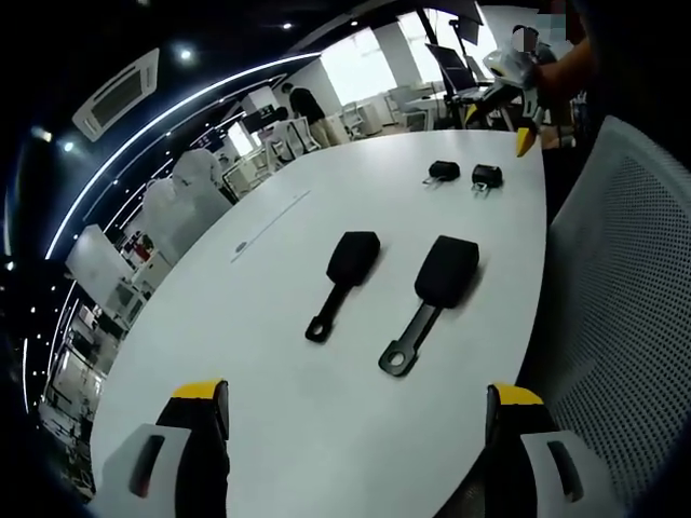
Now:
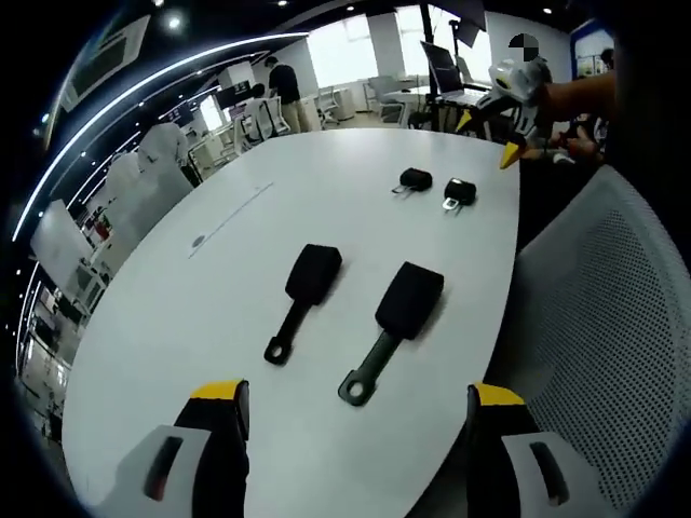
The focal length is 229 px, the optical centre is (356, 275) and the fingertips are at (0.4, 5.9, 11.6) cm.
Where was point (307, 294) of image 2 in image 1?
[347, 274]
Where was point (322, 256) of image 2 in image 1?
[360, 240]
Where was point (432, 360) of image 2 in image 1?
[474, 328]
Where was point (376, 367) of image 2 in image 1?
[417, 336]
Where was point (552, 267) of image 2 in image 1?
[583, 241]
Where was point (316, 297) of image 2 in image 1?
[357, 278]
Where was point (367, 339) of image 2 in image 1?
[407, 310]
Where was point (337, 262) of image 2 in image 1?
[375, 246]
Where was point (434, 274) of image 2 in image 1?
[469, 243]
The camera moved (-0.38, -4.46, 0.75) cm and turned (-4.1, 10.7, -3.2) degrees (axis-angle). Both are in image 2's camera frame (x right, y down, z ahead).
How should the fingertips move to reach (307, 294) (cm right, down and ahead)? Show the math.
Same point in image 1: (347, 274)
Lens distortion: small
With the camera's turn undone = (347, 274) rotated by (4.1, -10.7, 3.2) degrees = (304, 256)
Disparity in y = 256 - 294 = -38 px
Pixels from centre = 256 - 275 = -19 px
Depth = (focal length * move down - pixels from centre * move ahead) / disparity = (229 * (-4.46) - (-19) * 0.75) / (-38) = (-1021.34 - (-14.25)) / (-38) = -1007.09 / (-38) = 26.5 cm
Right of the camera = (x - centre x) * depth / focal length = (307 - 356) * 26.5 / 229 = -5.7 cm
Down from the camera = (y - centre y) * depth / focal length = (294 - 275) * 26.5 / 229 = 2.2 cm
From the fingertips = (right, down, depth) - fingertips = (-5.7, 2.2, 26.5) - (0.4, 5.9, 11.6) = (-6.1, -3.7, 14.9) cm
Would the fingertips close on that exact spot? no
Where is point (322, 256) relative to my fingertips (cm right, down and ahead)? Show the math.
Same point in image 1: (360, 240)
Lens distortion: small
With the camera's turn undone = (360, 240) rotated by (4.1, -10.7, 3.2) degrees = (319, 221)
Disparity in y = 221 - 256 = -35 px
Pixels from centre = 221 - 275 = -54 px
Depth = (focal length * move down - pixels from centre * move ahead) / disparity = (229 * (-4.46) - (-54) * 0.75) / (-35) = (-1021.34 - (-40.5)) / (-35) = -980.84 / (-35) = 28.0 cm
Right of the camera = (x - centre x) * depth / focal length = (322 - 356) * 28.0 / 229 = -4.2 cm
Down from the camera = (y - centre y) * depth / focal length = (256 - 275) * 28.0 / 229 = -2.3 cm
From the fingertips = (right, down, depth) - fingertips = (-4.2, -2.3, 28.0) - (0.4, 5.9, 11.6) = (-4.6, -8.2, 16.4) cm
Would the fingertips close on that exact spot? no
